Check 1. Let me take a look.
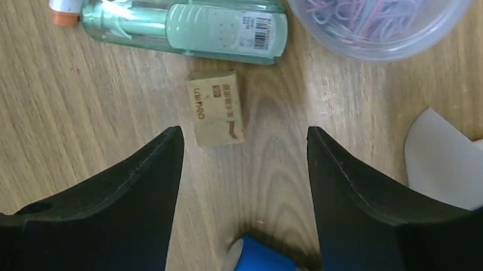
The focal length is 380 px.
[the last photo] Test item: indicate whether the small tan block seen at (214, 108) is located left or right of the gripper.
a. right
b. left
b. left
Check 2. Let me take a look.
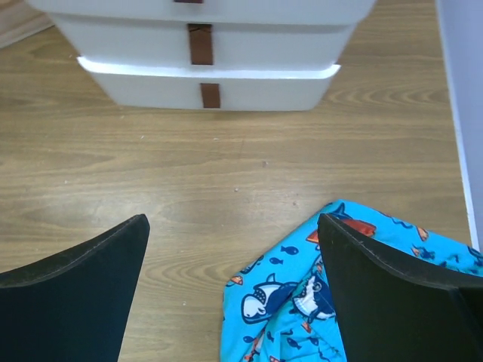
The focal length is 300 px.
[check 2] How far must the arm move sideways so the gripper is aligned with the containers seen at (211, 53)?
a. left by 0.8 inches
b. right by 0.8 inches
a. left by 0.8 inches
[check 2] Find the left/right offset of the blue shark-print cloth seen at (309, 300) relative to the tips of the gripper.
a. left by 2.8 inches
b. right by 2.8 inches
b. right by 2.8 inches
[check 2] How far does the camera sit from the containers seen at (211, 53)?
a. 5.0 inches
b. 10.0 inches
b. 10.0 inches
